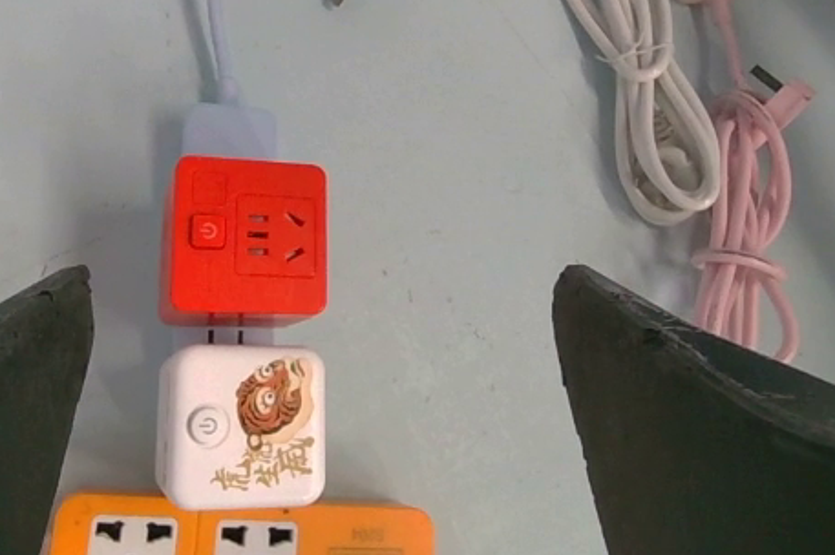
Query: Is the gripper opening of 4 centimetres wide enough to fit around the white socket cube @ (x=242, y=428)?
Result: No
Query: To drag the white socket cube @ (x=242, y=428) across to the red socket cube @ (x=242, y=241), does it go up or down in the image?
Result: Up
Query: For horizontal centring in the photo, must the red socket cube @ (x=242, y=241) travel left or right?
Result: Right
